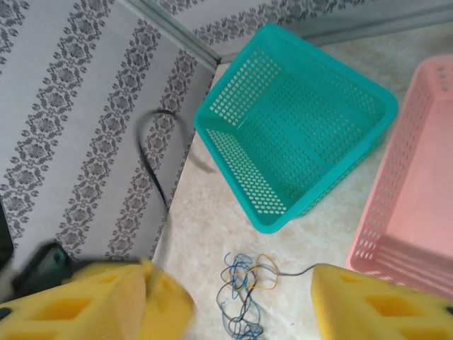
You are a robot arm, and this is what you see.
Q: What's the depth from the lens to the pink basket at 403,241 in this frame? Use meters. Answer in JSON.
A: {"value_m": 0.380}
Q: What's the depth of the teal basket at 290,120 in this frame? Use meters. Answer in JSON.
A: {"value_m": 0.571}
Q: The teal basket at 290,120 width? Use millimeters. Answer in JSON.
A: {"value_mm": 262}
